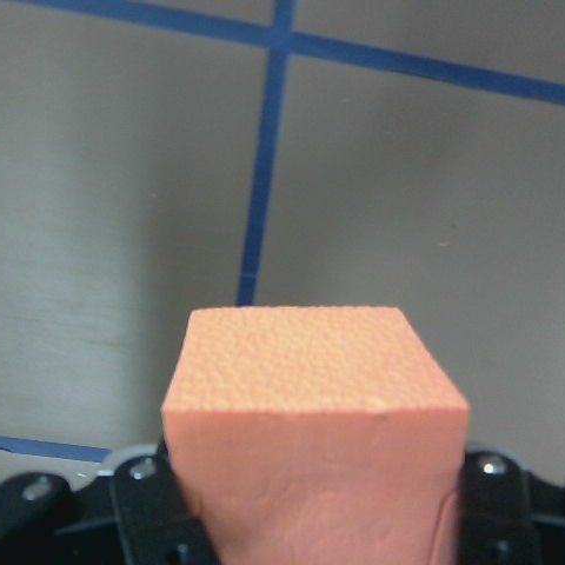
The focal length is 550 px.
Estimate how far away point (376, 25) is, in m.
0.260
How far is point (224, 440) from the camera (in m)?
0.109
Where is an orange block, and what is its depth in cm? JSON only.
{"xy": [316, 424], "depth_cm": 10.9}
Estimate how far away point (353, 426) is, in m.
0.109
